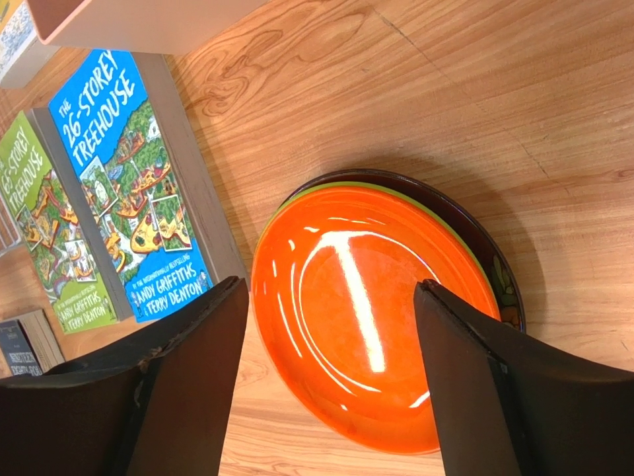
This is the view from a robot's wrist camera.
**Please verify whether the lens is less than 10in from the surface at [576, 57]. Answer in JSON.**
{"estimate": true}

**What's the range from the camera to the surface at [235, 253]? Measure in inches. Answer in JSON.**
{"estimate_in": 11.9}

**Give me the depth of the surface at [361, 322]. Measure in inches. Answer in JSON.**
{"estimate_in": 9.1}

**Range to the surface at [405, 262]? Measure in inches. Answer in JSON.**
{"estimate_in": 8.0}

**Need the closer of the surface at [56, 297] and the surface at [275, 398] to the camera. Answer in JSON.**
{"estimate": "surface at [275, 398]"}

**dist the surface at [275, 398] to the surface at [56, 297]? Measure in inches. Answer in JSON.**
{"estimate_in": 10.5}

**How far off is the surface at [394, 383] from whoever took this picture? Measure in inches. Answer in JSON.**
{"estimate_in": 9.0}

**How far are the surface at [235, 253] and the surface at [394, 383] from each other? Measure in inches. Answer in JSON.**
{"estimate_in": 5.6}

